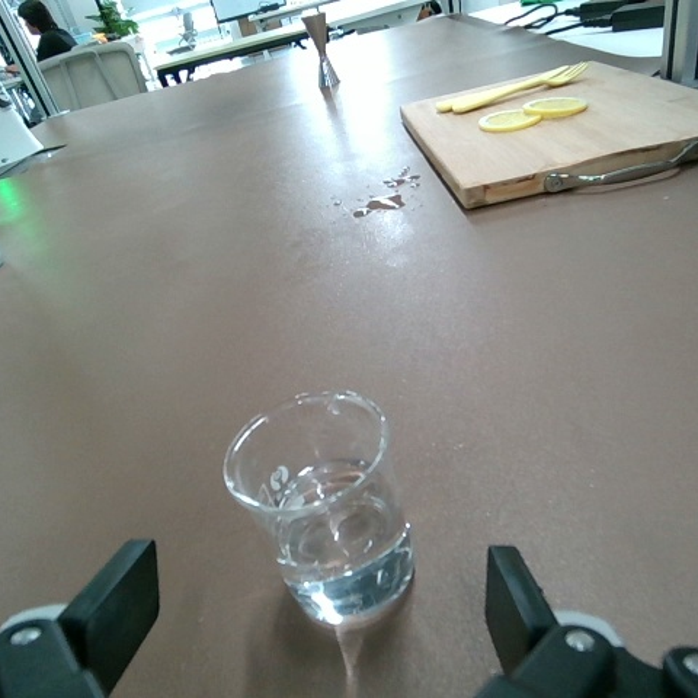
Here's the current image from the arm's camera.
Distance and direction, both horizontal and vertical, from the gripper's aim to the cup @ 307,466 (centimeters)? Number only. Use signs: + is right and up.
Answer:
(-0.8, 1.9)
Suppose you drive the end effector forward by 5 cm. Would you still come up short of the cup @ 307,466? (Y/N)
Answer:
N
